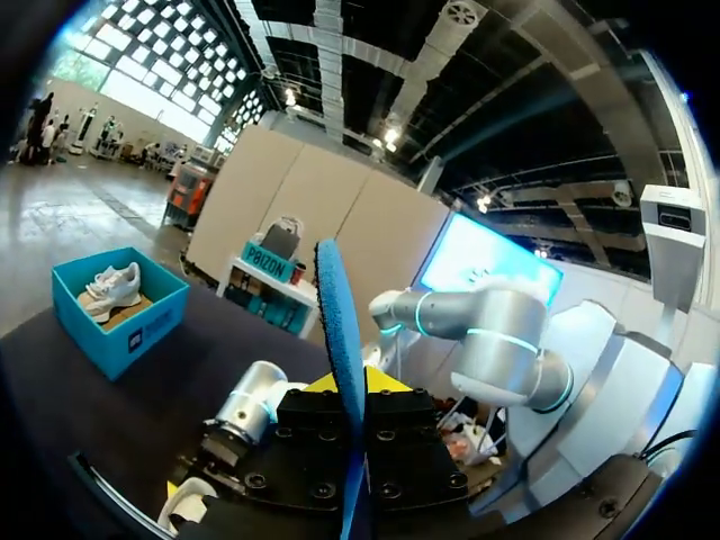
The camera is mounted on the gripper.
- How far away from the viewer does point x=347, y=191 sit?
- 2.12 meters
- Along the viewing direction, how far away is point x=440, y=190?
- 7.26 meters
- Does point x=424, y=370 lie farther from the camera than point x=159, y=294? Reply YES or NO.
- YES
- Point x=342, y=140 is how far from the camera?
- 7.03 meters
- Range to point x=287, y=131?
- 7.03 meters
- What's the camera depth reading for point x=212, y=197?
- 2.20 meters
- Can you estimate how far point x=342, y=140 is from point x=159, y=294?
- 7.92 meters
